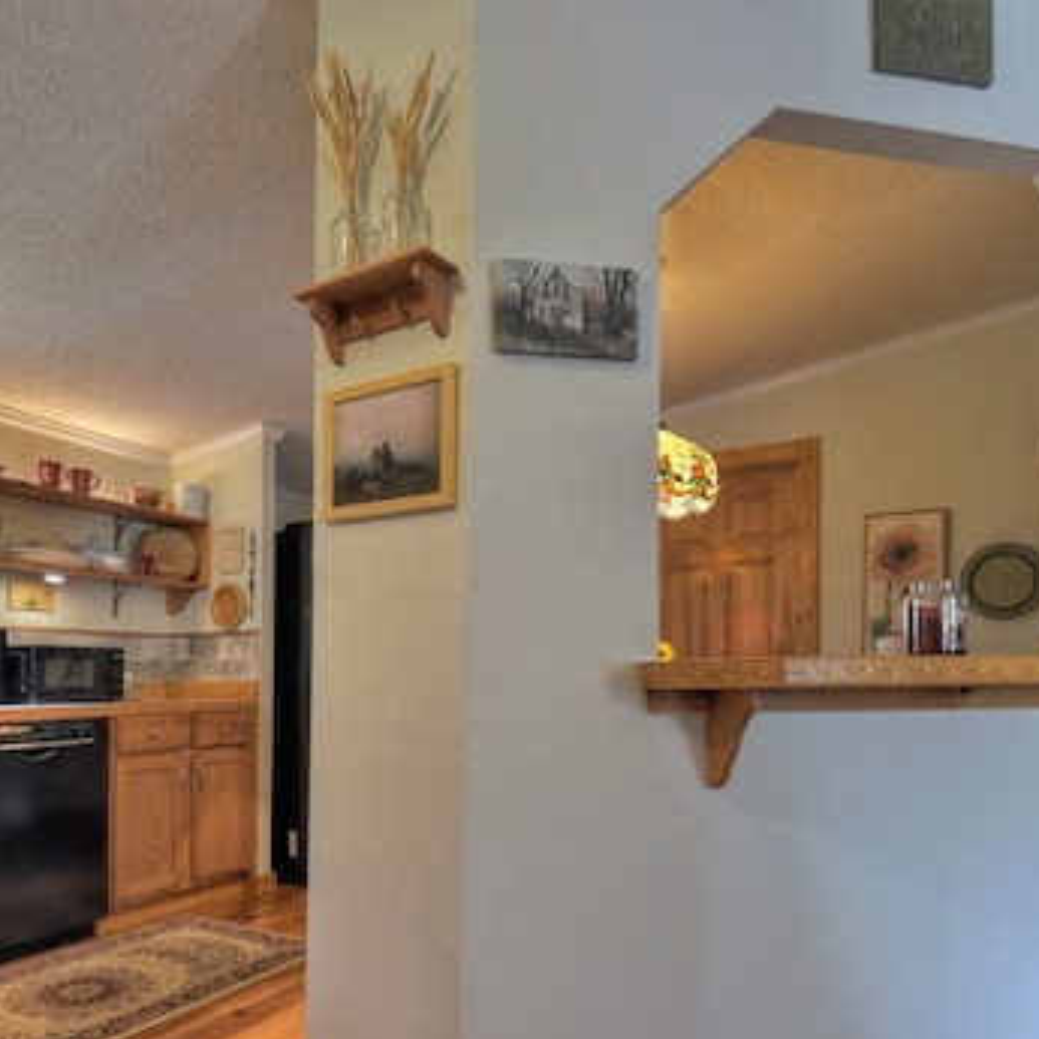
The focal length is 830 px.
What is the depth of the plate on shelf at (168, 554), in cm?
423.0
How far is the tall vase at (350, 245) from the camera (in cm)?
151.3
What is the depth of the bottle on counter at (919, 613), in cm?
164.3
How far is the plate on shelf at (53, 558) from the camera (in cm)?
365.9
